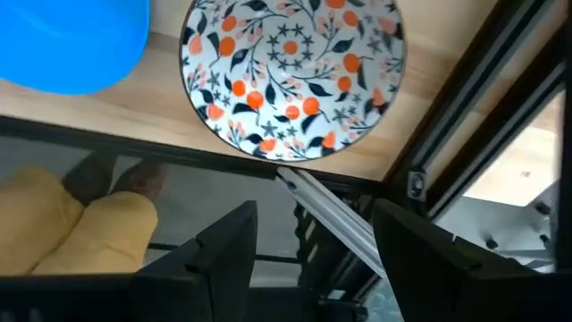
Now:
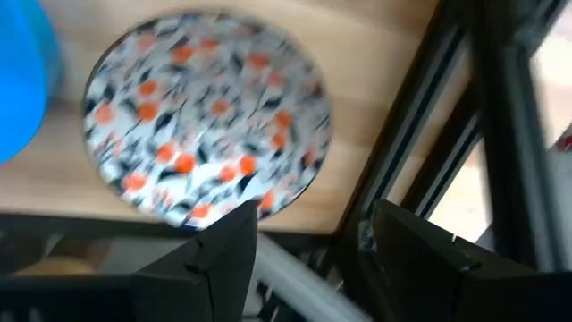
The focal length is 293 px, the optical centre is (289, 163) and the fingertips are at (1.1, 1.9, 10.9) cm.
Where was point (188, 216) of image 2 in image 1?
[258, 147]
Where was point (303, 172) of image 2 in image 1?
[368, 114]
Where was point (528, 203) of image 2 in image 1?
out of view
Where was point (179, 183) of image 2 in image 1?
[250, 117]
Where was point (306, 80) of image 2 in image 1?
[384, 22]
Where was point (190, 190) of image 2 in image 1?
[260, 123]
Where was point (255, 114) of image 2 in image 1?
[323, 56]
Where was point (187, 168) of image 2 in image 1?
[257, 103]
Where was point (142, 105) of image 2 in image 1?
[223, 40]
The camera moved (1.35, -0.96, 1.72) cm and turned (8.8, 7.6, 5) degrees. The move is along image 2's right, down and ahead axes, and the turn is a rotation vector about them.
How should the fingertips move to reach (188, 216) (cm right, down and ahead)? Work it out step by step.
In image 1: (258, 147)
Lens distortion: small
Corrected for the turn = (258, 147) rotated by (-8.8, -7.6, -5) degrees = (218, 197)
Parallax in x = 218 - 188 = 30 px
Pixels from centre = 218 - 289 = -71 px
Depth = (focal length * move right - pixels from centre * move ahead) / parallax = (293 * 1.35 - (-71) * 1.72) / 30 = (395.55 - (-122.12)) / 30 = 517.67 / 30 = 17.3 cm
Right of the camera = (x - centre x) * depth / focal length = (188 - 289) * 17.3 / 293 = -6.0 cm
Down from the camera = (y - centre y) * depth / focal length = (216 - 163) * 17.3 / 293 = 3.1 cm
From the fingertips = (right, down, depth) - fingertips = (-6.0, 3.1, 17.3) - (1.1, 1.9, 10.9) = (-7.1, 1.2, 6.4) cm
Is that point where the fingertips would close? no
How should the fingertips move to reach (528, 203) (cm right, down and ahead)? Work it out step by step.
In image 1: out of view, so can't triangulate
Depth ~ 12.1 cm
Right of the camera = (x - centre x) * depth / focal length = (528 - 289) * 12.1 / 293 = 9.9 cm
Down from the camera = (y - centre y) * depth / focal length = (203 - 163) * 12.1 / 293 = 1.7 cm
From the fingertips = (right, down, depth) - fingertips = (9.9, 1.7, 12.1) - (1.1, 1.9, 10.9) = (8.8, -0.2, 1.2) cm
Is that point where the fingertips would close? no
